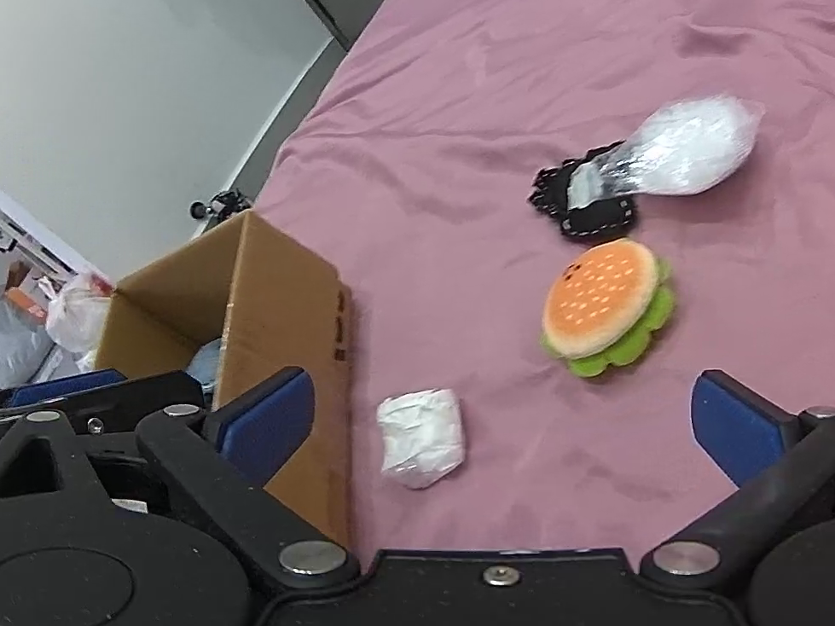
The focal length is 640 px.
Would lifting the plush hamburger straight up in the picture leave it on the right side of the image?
Yes.
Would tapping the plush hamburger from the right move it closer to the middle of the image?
Yes.
